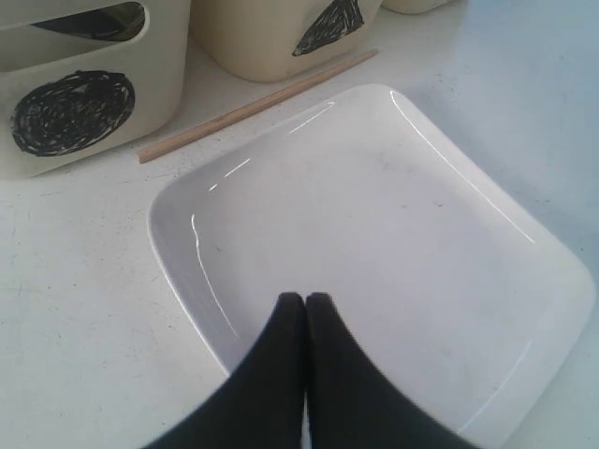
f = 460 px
Depth to the triangle-marked bin @ (328, 22), please. -> Around 354 millimetres.
Depth to point (506, 410), please. -> Around 278 millimetres.
Depth to the chopstick @ (259, 105), please. -> Around 371 millimetres.
